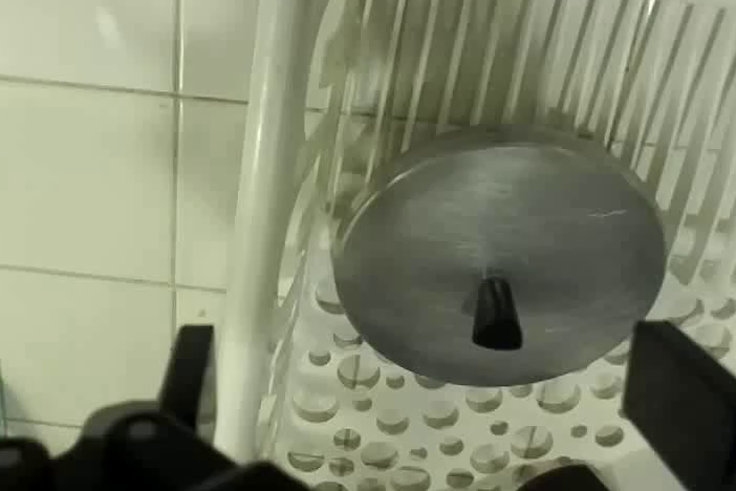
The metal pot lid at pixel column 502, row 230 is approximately 15.5 centimeters in width.
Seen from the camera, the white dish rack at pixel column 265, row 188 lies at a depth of 30.4 centimeters.
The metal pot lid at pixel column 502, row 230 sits 35.9 centimeters from the camera.
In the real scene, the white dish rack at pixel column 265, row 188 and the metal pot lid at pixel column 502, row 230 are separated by 12.3 centimeters, point to point.
